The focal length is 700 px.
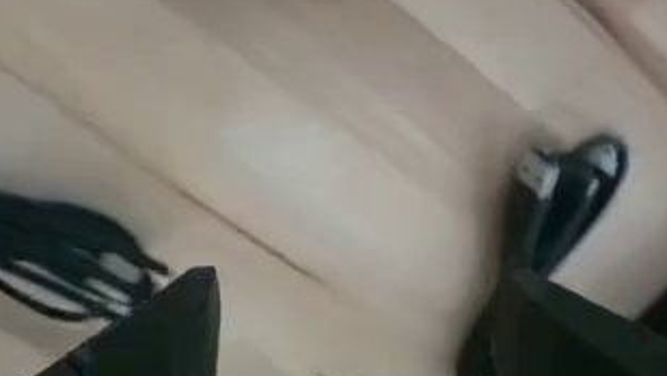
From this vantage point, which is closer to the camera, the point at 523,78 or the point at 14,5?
the point at 14,5

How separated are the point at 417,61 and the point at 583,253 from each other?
0.342 feet

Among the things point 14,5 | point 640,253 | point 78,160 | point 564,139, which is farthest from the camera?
point 640,253

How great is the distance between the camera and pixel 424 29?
8.98 inches

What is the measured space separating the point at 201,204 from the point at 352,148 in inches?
2.18

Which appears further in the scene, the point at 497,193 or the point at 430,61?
the point at 497,193

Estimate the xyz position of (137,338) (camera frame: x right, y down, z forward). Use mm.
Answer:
(-22, 17, 79)

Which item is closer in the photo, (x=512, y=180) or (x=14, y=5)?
(x=14, y=5)

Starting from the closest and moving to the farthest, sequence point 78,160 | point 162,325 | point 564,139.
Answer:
point 162,325, point 78,160, point 564,139

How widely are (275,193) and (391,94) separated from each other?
0.05 m

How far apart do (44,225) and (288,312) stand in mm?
93

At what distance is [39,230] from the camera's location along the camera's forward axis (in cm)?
22.4

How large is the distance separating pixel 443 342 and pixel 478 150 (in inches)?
3.21

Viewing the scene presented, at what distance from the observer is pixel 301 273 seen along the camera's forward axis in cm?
25.8

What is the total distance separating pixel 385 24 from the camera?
226 mm

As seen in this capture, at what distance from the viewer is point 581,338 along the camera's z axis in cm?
8.0

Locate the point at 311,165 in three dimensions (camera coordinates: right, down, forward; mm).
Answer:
(-8, -8, 241)

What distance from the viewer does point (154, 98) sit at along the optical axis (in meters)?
0.22

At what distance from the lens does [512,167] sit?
25.4cm

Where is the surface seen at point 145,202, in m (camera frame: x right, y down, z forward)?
(-0.064, 0.005, 0.238)

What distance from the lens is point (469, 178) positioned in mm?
253

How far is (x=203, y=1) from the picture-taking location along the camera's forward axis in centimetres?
21.4

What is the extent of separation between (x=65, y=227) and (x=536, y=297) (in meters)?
0.18
